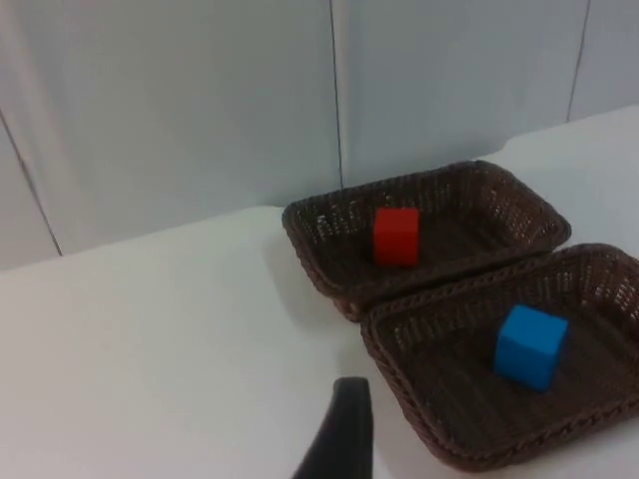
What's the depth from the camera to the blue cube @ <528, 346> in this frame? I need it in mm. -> 544 mm
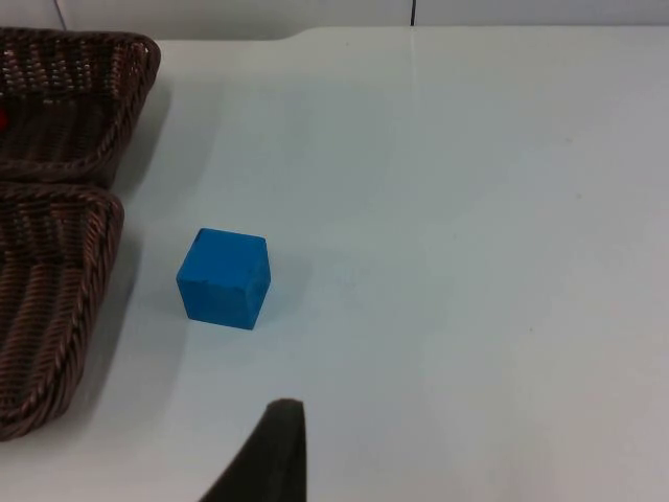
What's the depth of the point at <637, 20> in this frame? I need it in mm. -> 730 mm
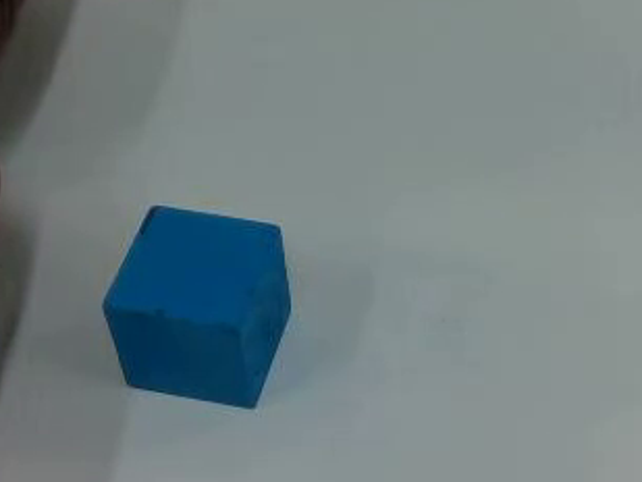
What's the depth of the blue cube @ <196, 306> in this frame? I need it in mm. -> 438 mm
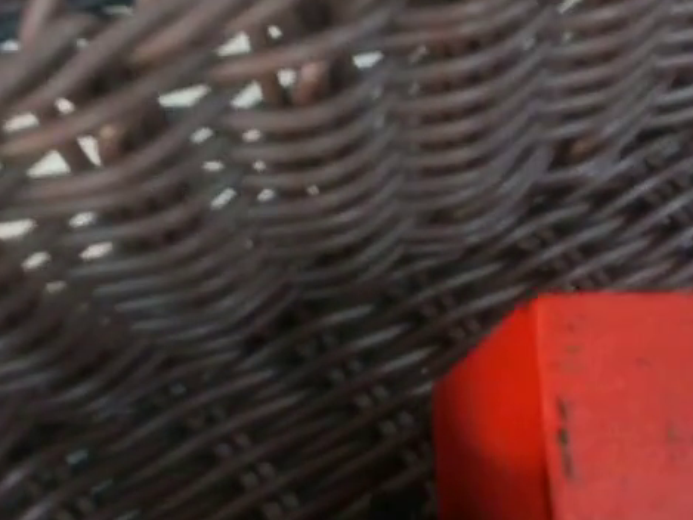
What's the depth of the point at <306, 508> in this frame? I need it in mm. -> 133 mm
